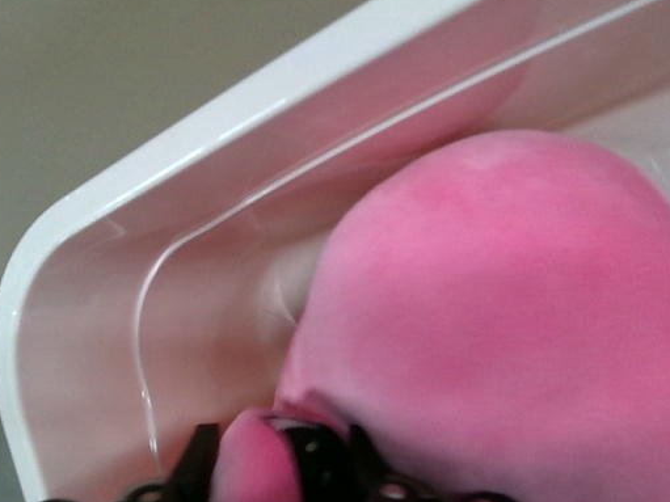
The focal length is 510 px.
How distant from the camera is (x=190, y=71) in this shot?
0.967ft

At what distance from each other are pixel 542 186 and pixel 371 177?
5.7 centimetres

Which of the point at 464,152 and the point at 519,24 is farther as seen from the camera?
the point at 464,152

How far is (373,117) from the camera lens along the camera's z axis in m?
0.130

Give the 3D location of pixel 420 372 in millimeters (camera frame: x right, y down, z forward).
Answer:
(26, 37, 155)

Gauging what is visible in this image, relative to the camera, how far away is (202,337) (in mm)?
225

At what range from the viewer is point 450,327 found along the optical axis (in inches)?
6.19

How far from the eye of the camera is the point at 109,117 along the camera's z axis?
0.322m

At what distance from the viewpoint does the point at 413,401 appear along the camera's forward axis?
0.497 feet

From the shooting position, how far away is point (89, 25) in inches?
12.75

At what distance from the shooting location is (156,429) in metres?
0.197

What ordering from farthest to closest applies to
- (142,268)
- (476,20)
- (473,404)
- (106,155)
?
(106,155) > (142,268) > (473,404) > (476,20)

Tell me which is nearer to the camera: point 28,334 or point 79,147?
point 28,334

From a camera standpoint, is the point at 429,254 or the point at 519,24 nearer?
the point at 519,24

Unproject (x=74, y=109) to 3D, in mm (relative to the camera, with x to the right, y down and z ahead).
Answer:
(-174, -95, 334)

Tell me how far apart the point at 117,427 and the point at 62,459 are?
23mm

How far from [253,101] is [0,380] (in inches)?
4.90

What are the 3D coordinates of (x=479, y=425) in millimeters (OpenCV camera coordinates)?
(42, 51, 146)

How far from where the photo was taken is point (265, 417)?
14.6 cm

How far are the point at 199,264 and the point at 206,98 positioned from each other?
0.127 m

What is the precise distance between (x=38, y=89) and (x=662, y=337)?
1.264 ft

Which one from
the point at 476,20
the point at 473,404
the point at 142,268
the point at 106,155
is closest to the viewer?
the point at 476,20

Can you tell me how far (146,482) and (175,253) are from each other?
3.44 inches
